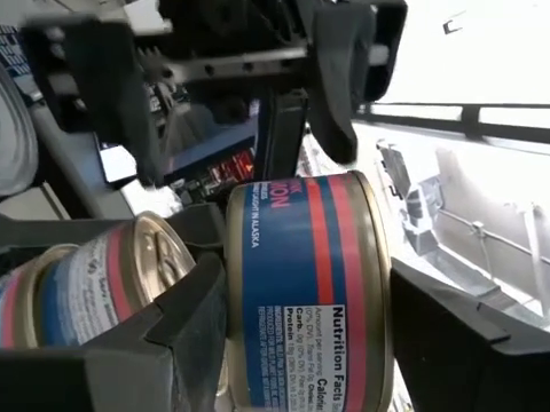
What depth would a depth sensor at the camera report for point [339, 261]?
a. 106 millimeters
b. 188 millimeters
Answer: a.
What depth would a depth sensor at the camera report for point [509, 228]?
a. 4934 millimeters
b. 3297 millimeters
c. 7382 millimeters
Answer: b.
What depth would a depth sensor at the camera report for point [203, 231]?
a. 408 millimeters
b. 234 millimeters
Answer: a.
What depth would a depth sensor at the camera report for point [375, 388]?
a. 106 millimeters
b. 149 millimeters
Answer: a.
What depth would a depth sensor at the camera report for point [399, 33]?
a. 400 millimeters
b. 206 millimeters
Answer: b.
What depth would a depth sensor at the camera report for point [81, 248]?
a. 34 millimeters
b. 16 millimeters
c. 72 millimeters
d. 153 millimeters
Answer: d.
